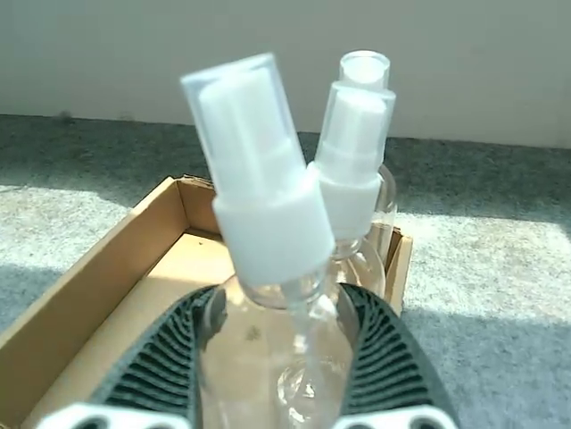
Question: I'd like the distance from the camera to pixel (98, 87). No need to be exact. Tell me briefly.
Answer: From the viewpoint of this photo, pixel (98, 87) is 15 in away.

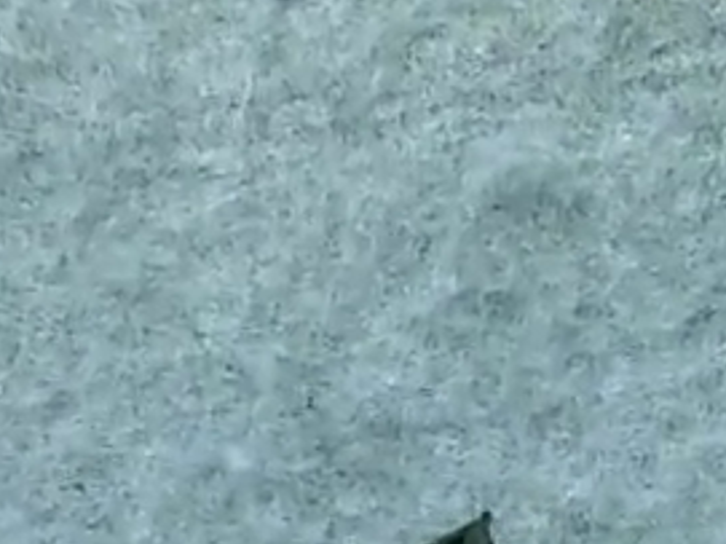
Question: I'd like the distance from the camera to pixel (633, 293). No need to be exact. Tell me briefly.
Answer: From the viewpoint of this photo, pixel (633, 293) is 7 in away.

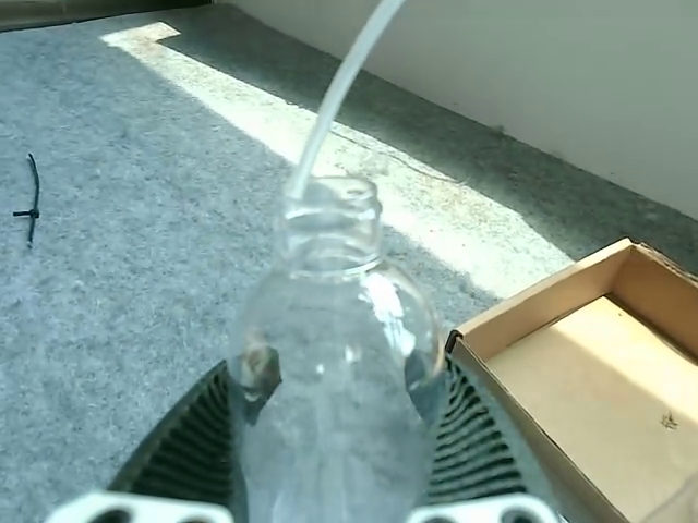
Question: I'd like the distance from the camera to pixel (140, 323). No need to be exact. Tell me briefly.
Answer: From the viewpoint of this photo, pixel (140, 323) is 10 in away.

